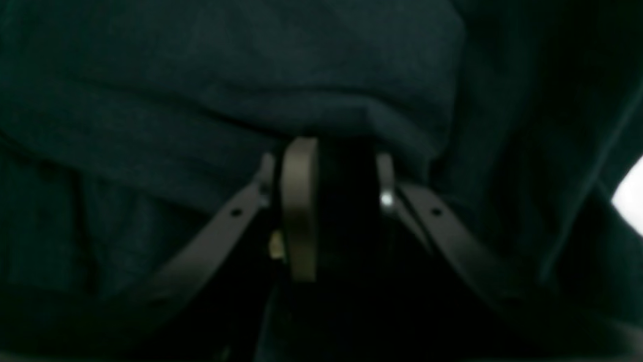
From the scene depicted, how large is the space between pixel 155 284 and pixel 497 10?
121mm

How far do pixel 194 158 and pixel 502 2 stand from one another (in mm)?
115

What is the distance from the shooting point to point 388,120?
10.4 cm

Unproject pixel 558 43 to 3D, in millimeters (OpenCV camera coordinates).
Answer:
(74, -43, 100)

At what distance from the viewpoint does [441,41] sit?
10.6cm

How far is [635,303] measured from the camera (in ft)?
0.308

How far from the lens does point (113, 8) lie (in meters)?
0.126

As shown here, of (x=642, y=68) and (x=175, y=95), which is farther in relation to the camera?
(x=175, y=95)

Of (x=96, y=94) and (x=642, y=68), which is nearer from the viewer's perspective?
(x=642, y=68)

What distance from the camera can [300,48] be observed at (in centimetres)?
11.2

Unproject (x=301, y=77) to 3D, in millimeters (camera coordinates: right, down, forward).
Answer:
(-6, -34, 112)

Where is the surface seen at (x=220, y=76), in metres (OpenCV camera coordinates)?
(-0.035, -0.037, 0.119)

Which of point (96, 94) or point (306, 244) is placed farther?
point (96, 94)

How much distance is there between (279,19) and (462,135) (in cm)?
7.3

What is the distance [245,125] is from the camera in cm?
12.0

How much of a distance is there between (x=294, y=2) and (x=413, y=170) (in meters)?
0.069

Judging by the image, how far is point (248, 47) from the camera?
0.116 m

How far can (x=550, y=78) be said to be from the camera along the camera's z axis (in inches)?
3.99

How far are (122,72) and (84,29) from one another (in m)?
0.023

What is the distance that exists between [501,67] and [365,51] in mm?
45

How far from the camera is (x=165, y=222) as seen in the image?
129mm
